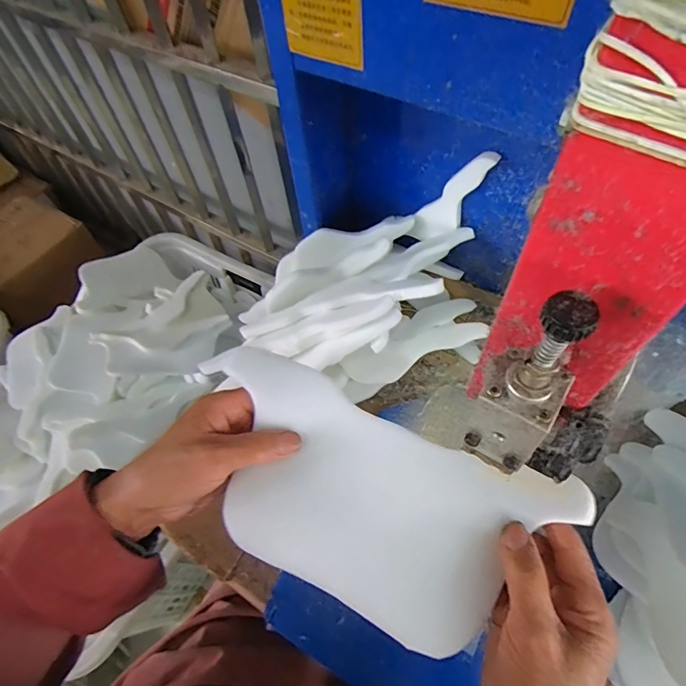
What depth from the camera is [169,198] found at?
1070 mm

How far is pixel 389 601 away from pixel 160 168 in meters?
1.038

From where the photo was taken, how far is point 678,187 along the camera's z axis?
0.124m

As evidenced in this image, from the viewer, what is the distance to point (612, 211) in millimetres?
140

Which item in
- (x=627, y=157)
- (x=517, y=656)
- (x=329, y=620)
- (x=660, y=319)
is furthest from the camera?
(x=329, y=620)

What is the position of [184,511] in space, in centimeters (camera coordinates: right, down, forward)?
(-11.4, 12.1, 31.1)

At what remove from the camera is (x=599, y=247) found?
0.153m

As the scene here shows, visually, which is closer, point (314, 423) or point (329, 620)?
point (314, 423)

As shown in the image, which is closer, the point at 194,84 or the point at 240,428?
the point at 240,428

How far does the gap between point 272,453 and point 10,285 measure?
1.241 m

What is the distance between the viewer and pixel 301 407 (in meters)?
0.312

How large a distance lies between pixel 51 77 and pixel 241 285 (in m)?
0.645

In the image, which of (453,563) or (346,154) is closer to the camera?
(453,563)

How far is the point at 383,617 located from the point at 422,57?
1.302ft

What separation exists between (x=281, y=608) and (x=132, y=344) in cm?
56.9

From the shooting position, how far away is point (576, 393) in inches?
8.54

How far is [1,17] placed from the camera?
35.43 inches

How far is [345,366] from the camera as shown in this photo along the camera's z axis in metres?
0.529

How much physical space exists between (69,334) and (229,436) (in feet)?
2.538

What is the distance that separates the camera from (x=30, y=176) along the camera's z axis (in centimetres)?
145.9

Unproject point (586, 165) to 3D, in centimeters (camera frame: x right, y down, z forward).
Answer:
(7.6, -5.6, 13.5)

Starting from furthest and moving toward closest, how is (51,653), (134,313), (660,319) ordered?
1. (134,313)
2. (51,653)
3. (660,319)

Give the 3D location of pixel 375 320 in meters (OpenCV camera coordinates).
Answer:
(0.035, -0.024, 0.466)
